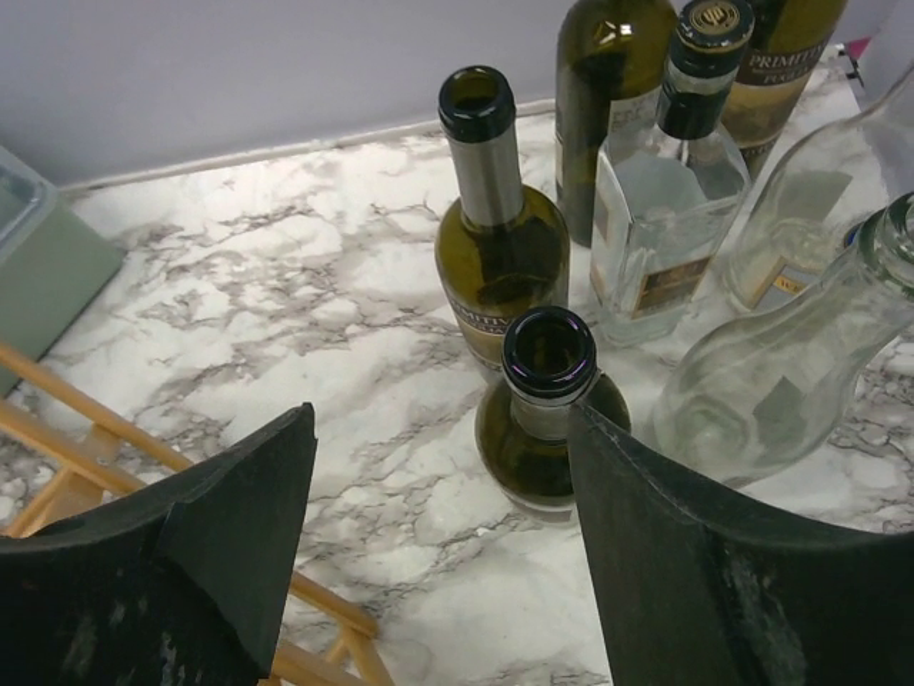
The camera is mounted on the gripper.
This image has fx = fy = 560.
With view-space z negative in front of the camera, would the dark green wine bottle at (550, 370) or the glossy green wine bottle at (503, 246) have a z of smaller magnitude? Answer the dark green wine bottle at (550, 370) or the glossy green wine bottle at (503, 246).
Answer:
the dark green wine bottle
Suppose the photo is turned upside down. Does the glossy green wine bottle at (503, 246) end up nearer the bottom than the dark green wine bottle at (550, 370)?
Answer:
yes
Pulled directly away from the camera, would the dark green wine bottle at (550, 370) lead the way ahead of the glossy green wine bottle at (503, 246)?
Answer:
no
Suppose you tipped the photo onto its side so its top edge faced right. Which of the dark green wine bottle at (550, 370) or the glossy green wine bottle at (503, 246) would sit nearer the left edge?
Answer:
the dark green wine bottle
